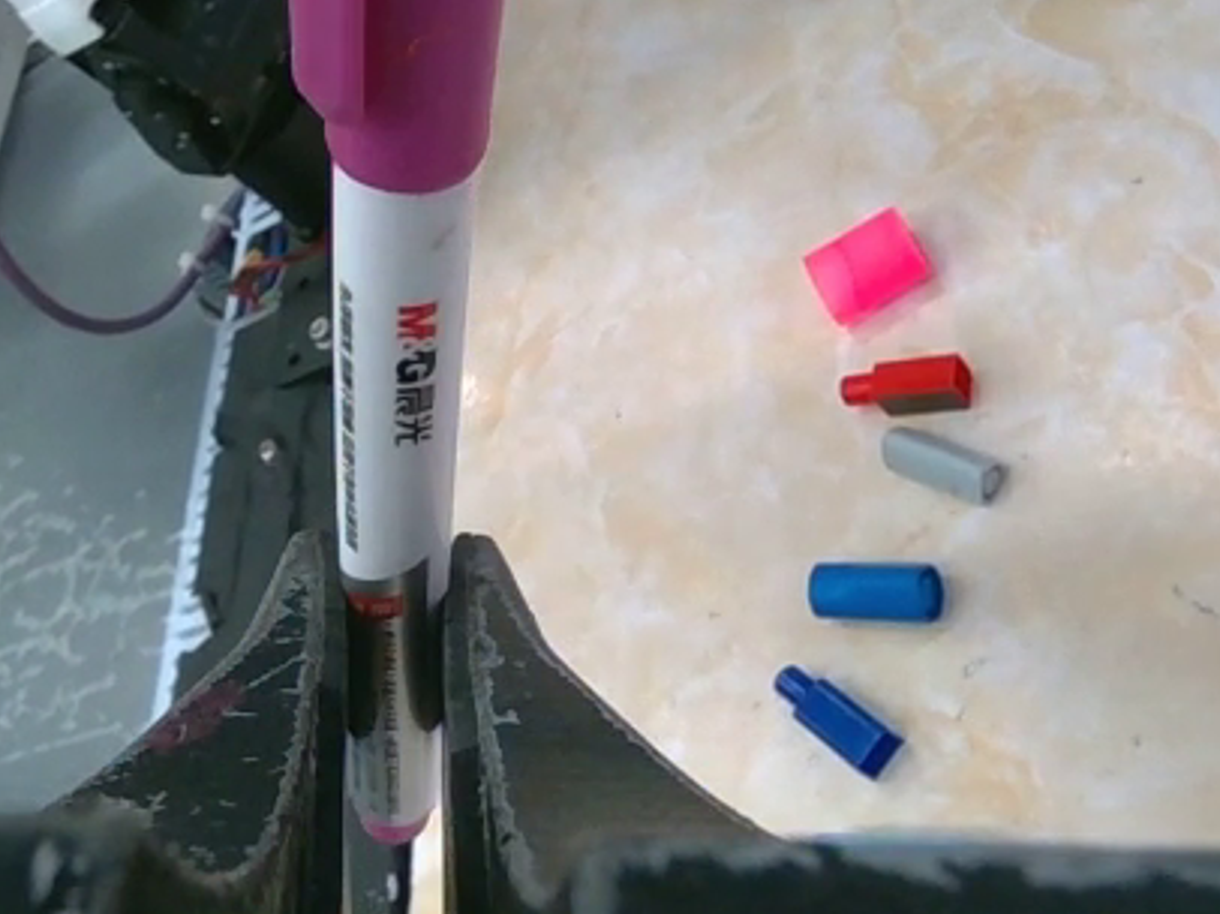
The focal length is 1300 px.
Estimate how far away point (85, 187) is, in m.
0.77
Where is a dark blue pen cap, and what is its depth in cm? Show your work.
Position in the image: (854, 593)
Endpoints: (809, 592), (945, 592)
Size in the image = 945 − 809 = 136 px
Actual size ≈ 3.3 cm
Depth = focal length × actual size ÷ size in the image = 1300 × 3.3 ÷ 136 = 31.5 cm
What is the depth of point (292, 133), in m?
0.53
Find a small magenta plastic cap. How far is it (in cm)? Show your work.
Position in the image: (863, 269)
Endpoints: (821, 294), (915, 240)
Size in the image = √((915 − 821)² + (294 − 240)²) = 108 px
Actual size ≈ 3.0 cm
Depth = focal length × actual size ÷ size in the image = 1300 × 3.0 ÷ 108 = 36.1 cm
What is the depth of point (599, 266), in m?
0.47
